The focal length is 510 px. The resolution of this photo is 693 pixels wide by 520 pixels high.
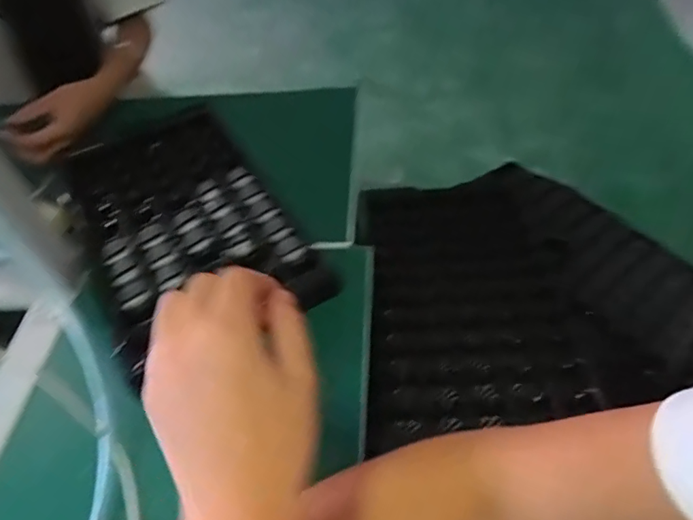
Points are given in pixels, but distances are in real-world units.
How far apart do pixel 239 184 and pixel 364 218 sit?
0.496ft

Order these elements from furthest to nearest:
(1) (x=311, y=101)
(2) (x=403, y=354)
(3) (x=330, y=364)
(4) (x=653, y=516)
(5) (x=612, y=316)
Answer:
1. (1) (x=311, y=101)
2. (5) (x=612, y=316)
3. (2) (x=403, y=354)
4. (3) (x=330, y=364)
5. (4) (x=653, y=516)

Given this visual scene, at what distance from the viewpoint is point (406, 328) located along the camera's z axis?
1.761ft

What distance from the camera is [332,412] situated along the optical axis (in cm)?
44.1

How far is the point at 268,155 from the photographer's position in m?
0.768

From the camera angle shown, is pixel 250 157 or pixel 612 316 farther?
pixel 250 157

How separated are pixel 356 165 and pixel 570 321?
52.67 inches

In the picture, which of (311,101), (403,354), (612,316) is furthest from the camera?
(311,101)

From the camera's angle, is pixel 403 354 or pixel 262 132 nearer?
pixel 403 354

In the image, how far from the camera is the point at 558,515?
0.304 metres

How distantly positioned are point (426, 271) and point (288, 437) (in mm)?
372

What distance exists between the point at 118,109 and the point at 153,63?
2.018 m

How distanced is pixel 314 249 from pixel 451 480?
0.269 metres

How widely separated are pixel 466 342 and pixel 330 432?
17.3 cm

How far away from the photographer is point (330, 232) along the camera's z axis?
785 millimetres

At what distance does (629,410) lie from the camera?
0.996 ft

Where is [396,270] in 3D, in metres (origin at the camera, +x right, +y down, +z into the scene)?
(0.056, 0.012, 0.580)

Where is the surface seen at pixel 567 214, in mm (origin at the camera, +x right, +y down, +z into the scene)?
(309, -64, 719)

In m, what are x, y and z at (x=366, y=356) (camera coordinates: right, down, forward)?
(0.018, 0.086, 0.458)

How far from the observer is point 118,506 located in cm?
35.7

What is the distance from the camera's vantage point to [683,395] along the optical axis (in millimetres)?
270

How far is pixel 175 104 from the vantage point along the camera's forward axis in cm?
77.4
